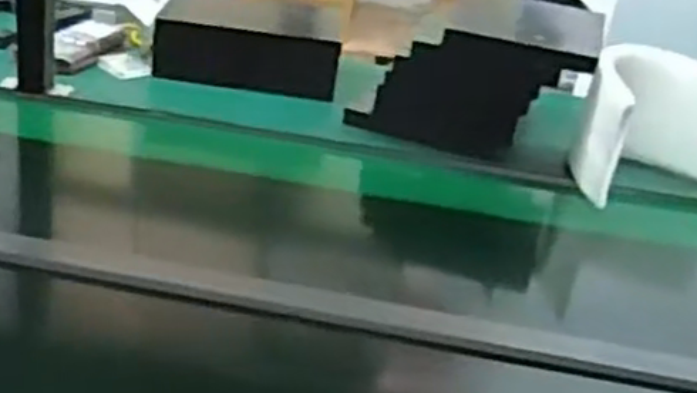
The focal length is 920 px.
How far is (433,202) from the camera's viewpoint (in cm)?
129.9

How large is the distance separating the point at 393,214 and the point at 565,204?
8.85 inches

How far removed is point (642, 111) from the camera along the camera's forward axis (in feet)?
4.07

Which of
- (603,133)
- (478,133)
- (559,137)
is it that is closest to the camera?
(603,133)

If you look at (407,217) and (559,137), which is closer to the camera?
(407,217)

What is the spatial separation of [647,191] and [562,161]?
11.9 cm

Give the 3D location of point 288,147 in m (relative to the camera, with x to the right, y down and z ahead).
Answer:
(-0.089, -0.069, 1.326)

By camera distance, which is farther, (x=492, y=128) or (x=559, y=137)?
(x=559, y=137)

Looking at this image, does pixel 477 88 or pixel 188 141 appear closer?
pixel 477 88

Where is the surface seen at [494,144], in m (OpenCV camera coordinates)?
(0.183, -0.064, 1.252)

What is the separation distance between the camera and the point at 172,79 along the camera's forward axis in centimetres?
134.8

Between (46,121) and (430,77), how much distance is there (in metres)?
0.52

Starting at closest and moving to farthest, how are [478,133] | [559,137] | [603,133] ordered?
1. [603,133]
2. [478,133]
3. [559,137]

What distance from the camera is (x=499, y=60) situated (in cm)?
118.8

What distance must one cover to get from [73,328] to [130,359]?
10.8 centimetres

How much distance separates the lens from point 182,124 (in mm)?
1322

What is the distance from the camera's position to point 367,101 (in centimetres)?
126.4

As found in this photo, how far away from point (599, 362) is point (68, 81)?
0.80 metres

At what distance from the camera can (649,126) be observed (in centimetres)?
124.8

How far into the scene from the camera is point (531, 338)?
34.72 inches

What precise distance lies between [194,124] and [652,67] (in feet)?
1.95

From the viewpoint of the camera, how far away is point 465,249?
1.32 m

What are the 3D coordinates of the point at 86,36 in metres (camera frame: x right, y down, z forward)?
(-0.399, -0.245, 1.383)
